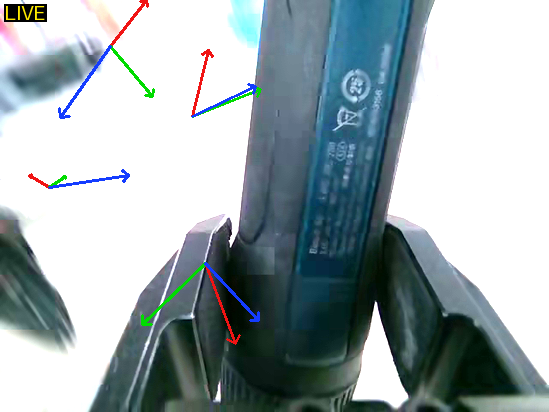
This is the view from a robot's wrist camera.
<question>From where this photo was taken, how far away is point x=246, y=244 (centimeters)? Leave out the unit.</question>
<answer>7.5</answer>
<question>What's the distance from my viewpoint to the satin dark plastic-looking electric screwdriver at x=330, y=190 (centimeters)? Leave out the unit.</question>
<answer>6.7</answer>
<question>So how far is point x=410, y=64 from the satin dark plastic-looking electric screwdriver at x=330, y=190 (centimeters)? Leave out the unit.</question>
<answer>2.9</answer>
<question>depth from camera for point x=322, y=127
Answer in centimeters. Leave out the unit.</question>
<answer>6.4</answer>
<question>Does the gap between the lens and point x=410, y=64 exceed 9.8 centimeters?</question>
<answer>no</answer>
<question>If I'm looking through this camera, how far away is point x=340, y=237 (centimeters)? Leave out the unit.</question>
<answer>6.9</answer>
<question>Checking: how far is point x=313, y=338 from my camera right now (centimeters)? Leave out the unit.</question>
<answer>7.5</answer>
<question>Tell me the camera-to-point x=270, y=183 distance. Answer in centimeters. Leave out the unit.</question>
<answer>7.0</answer>
